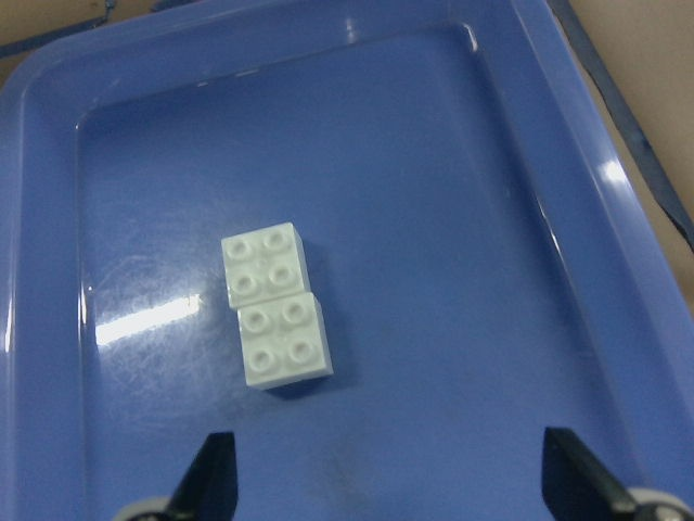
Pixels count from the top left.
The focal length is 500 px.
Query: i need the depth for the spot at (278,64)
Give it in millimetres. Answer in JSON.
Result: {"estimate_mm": 293}
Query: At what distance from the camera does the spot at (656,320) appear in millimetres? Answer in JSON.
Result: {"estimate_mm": 185}
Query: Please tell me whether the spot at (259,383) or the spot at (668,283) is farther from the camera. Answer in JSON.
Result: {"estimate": "spot at (259,383)"}
